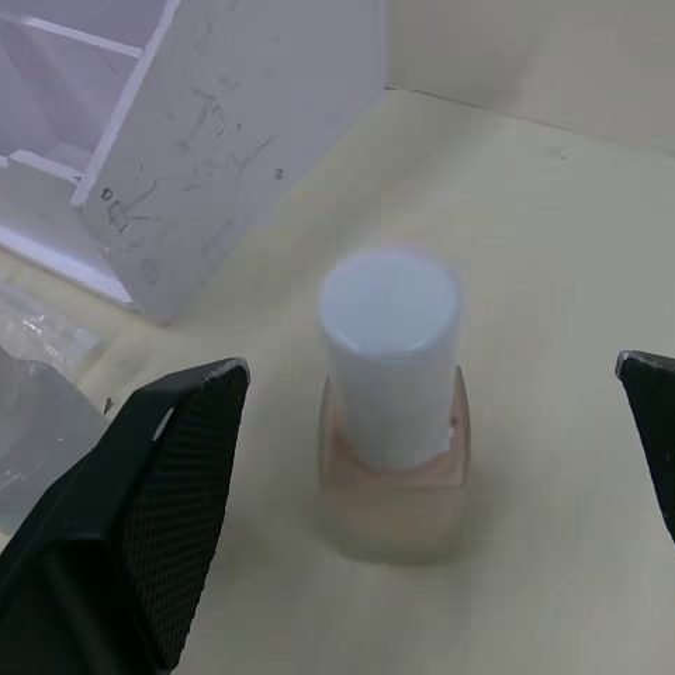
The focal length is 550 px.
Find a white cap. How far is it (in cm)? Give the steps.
Position in the image: (388, 305)
Opposite edges: (332, 359), (456, 359)
Apparent span = 456 - 332 = 124 px
Real span ~ 2.1 cm
Depth = focal length * real span / apparent span = 550 * 2.1 / 124 = 9.3 cm
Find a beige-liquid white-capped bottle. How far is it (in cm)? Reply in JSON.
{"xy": [395, 435], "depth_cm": 10.6}
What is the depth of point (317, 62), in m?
0.239
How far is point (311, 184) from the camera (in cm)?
26.4
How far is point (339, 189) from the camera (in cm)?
26.2
